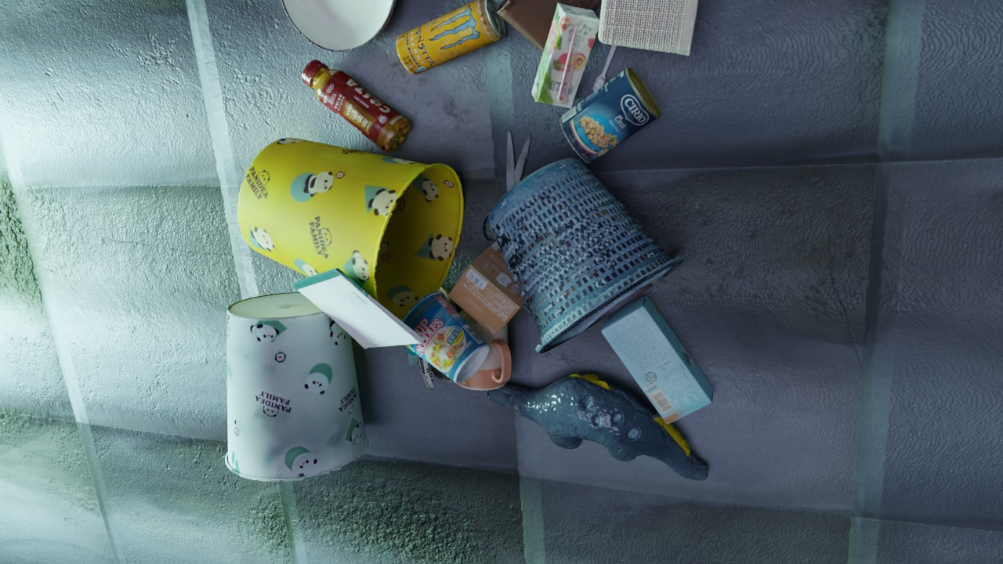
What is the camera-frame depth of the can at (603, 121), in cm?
93.8
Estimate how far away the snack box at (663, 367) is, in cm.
102.8
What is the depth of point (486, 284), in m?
1.008
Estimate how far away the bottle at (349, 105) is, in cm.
106.5
